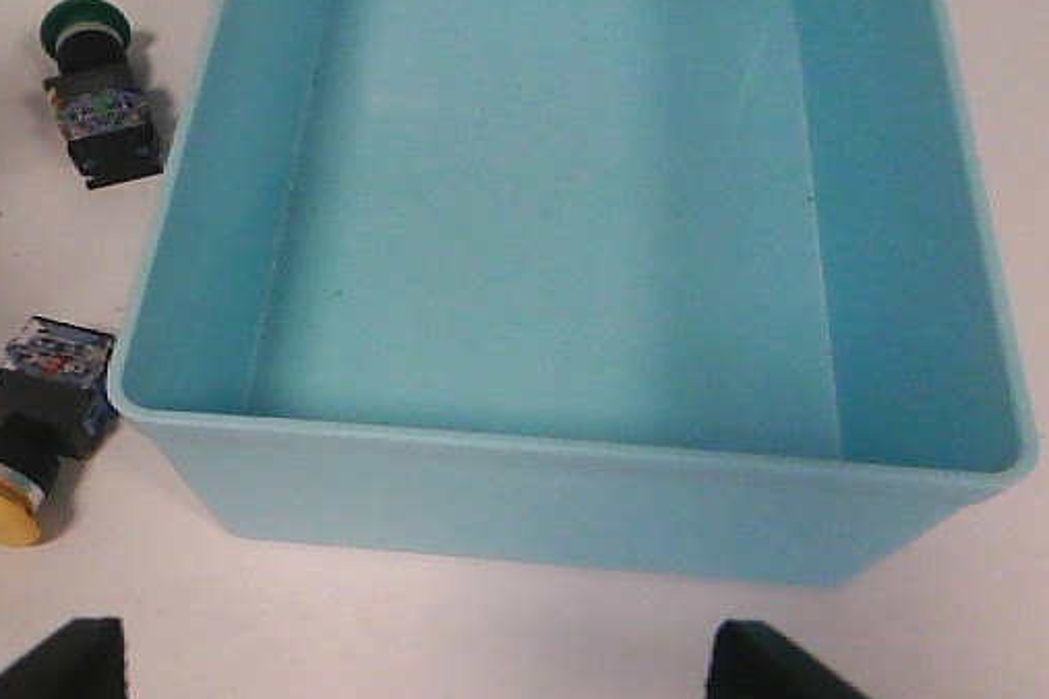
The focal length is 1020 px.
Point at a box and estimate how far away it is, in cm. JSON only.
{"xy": [584, 269], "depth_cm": 40.3}
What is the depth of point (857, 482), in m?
0.255
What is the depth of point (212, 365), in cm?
34.0
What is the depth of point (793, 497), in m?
0.269
